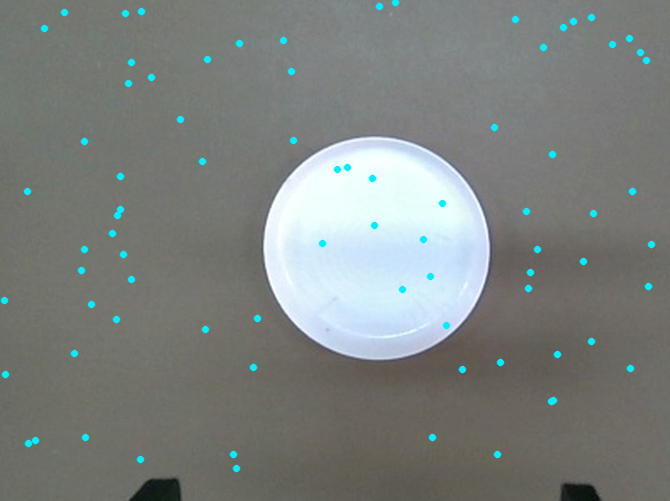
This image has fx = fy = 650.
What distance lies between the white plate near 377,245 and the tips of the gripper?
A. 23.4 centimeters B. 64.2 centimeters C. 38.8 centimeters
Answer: C.
